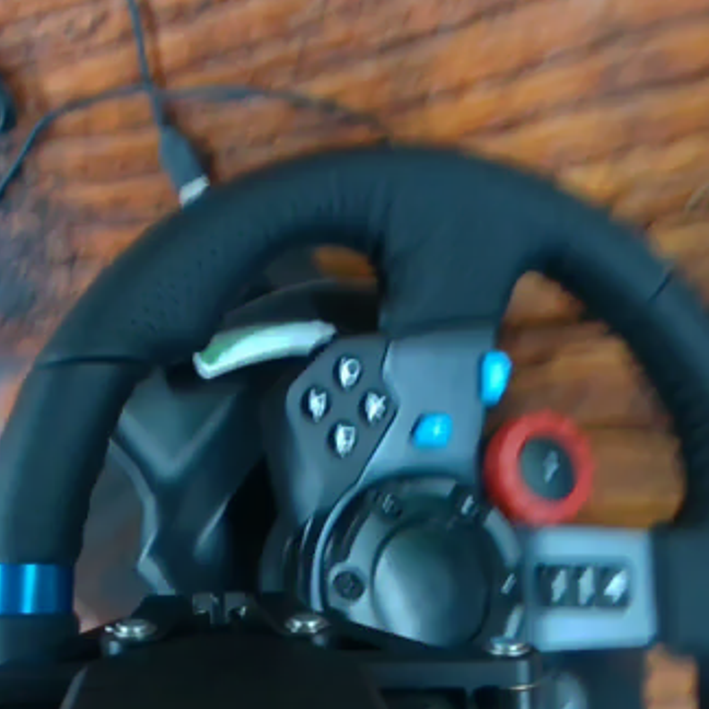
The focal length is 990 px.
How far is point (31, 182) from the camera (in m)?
0.475
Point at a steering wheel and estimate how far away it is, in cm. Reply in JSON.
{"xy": [460, 224], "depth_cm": 31.0}
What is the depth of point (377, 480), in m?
0.312
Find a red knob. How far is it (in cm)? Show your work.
Position in the image: (537, 465)
Endpoints: (538, 412), (538, 524)
Size in pixels = 524 − 412 = 112 px
Physical size ≈ 3.6 cm
Distance = focal length × physical size ÷ size in pixels = 990 × 3.6 ÷ 112 = 31.8 cm
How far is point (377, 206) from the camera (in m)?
0.307
